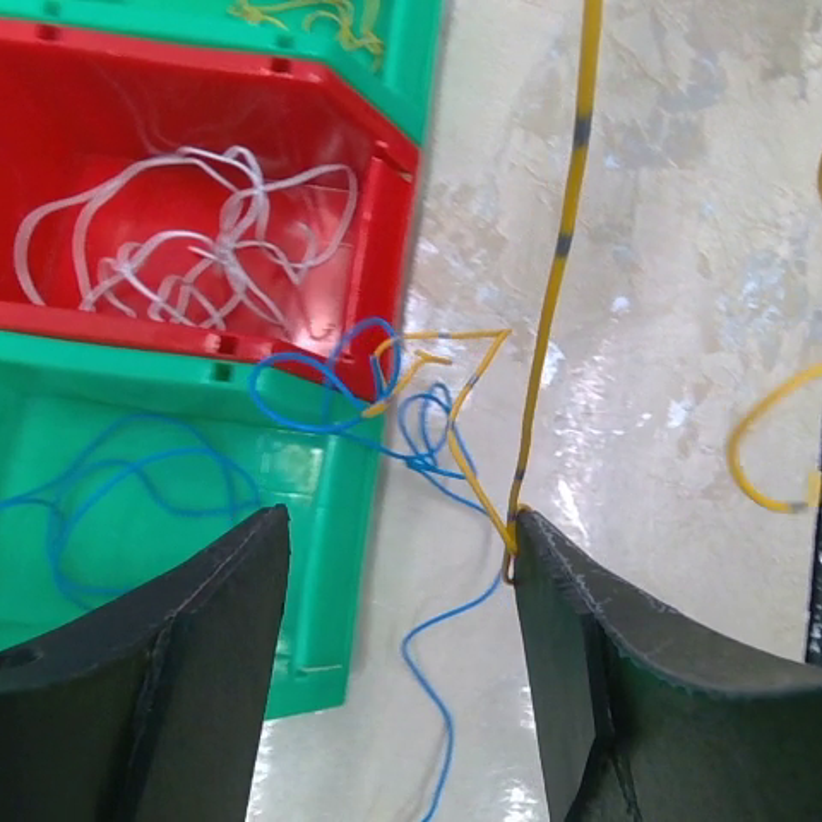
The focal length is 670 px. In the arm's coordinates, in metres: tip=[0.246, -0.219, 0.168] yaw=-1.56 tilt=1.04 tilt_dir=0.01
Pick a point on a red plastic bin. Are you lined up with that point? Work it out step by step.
Red plastic bin: at (45, 107)
Where the gripper would land if lowered vertically: (409, 540)
Gap right in the image ≈ -0.158 m
Gap up in the image ≈ 0.182 m
Image right, in the arm's axes = (cos(yaw), sin(yaw)) = (cos(-1.56), sin(-1.56)) = (0.011, -1.000)
Image up, in the arm's axes = (-sin(yaw), cos(yaw)) = (1.000, 0.011)
Move = gap right × image right + gap up × image up = -0.158 × (0.011, -1.000) + 0.182 × (1.000, 0.011) = (0.180, 0.160) m
New position = tip + move = (0.246, -0.219) + (0.180, 0.160) = (0.426, -0.059) m
Distance to move = √(0.180² + 0.160²) = 0.241 m
Lined up (within 0.02 m)? 0.241 ≥ 0.02, so no
